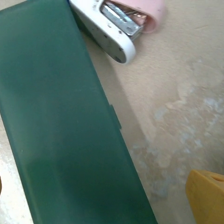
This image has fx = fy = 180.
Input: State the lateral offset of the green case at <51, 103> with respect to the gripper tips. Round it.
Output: I'd say 3 cm left.
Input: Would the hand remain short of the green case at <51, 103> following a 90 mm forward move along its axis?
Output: No
